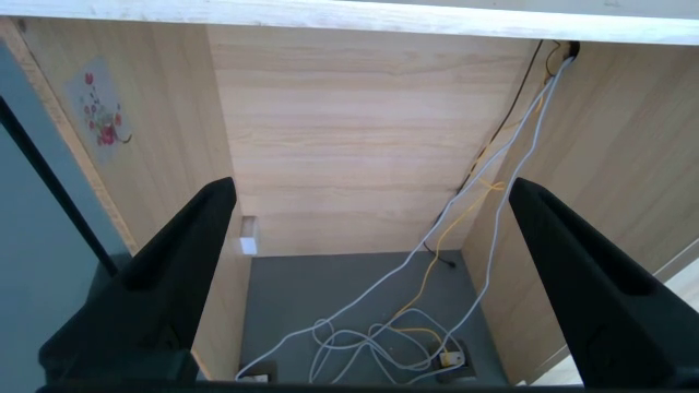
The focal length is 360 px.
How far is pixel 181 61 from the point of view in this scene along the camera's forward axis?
0.567 m

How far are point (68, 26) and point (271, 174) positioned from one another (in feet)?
2.286

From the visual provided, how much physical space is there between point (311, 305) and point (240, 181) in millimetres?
453

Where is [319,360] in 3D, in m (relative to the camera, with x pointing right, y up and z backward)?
(-0.087, -0.438, -1.072)

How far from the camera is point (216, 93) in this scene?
2.541 feet

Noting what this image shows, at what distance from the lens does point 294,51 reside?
760mm

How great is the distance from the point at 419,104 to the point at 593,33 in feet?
2.126

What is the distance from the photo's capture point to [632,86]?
665mm

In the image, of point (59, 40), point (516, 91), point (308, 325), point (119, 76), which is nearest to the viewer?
point (59, 40)

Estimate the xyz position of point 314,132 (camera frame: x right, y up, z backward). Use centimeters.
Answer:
(-8.8, 19.3, -91.0)

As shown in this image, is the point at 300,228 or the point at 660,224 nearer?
the point at 660,224

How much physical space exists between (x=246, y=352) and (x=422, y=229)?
2.196 feet

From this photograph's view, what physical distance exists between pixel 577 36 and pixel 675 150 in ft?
1.652

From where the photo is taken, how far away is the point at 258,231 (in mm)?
1104

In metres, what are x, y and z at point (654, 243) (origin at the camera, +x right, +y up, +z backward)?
(0.532, -0.056, -0.639)

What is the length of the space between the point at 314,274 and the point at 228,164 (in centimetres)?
50.4

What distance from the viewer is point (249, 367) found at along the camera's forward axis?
104.3cm

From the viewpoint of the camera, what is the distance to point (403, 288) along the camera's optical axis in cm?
122.3

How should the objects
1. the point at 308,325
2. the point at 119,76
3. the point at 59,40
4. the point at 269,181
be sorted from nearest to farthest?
the point at 59,40 → the point at 119,76 → the point at 269,181 → the point at 308,325

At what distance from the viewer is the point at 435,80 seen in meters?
0.850

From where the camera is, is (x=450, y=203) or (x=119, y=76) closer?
(x=119, y=76)

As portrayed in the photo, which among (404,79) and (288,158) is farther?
(288,158)

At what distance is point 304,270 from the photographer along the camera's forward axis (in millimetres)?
1238
